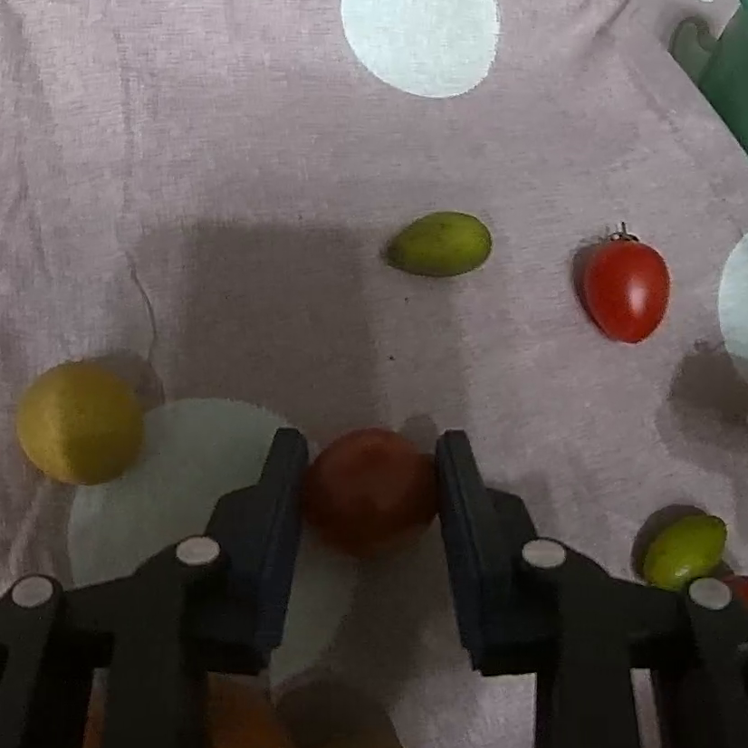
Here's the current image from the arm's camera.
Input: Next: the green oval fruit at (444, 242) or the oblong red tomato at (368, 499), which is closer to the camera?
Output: The oblong red tomato is closest.
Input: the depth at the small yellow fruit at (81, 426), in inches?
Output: Its depth is about 4.0in.
